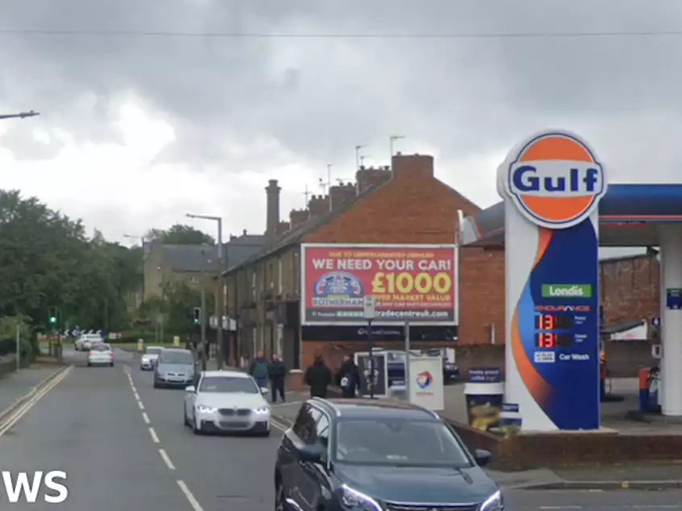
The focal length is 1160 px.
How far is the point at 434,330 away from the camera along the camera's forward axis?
5097 cm

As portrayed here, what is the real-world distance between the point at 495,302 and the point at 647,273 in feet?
23.9

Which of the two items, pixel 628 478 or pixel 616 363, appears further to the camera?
pixel 616 363

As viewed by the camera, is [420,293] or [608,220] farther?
[420,293]

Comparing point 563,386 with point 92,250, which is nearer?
point 563,386

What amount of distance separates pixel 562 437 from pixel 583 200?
449 centimetres

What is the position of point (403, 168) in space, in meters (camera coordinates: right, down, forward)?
(2.73, -3.82, 51.18)

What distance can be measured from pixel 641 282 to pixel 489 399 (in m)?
33.3

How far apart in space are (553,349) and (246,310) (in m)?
49.3

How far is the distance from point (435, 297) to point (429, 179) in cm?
520

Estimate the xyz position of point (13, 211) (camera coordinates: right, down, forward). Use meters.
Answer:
(-21.04, -2.84, 73.69)

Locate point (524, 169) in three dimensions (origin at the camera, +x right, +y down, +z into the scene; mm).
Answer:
(3391, -1593, 21666)

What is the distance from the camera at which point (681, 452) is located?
20525 mm

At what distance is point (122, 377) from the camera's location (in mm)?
61298

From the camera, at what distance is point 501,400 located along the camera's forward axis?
75.1 ft

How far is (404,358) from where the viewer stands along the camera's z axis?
1488 inches

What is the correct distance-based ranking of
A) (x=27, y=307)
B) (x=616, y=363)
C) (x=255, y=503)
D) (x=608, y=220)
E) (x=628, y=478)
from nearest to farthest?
(x=255, y=503) < (x=628, y=478) < (x=608, y=220) < (x=616, y=363) < (x=27, y=307)

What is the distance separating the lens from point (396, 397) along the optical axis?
32102 mm

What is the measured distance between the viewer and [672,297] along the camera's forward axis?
25.8m

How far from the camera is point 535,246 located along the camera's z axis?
21751mm

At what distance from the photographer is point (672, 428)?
926 inches

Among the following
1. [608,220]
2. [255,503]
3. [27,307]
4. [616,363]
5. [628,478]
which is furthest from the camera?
[27,307]

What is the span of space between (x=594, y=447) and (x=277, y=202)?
184 feet
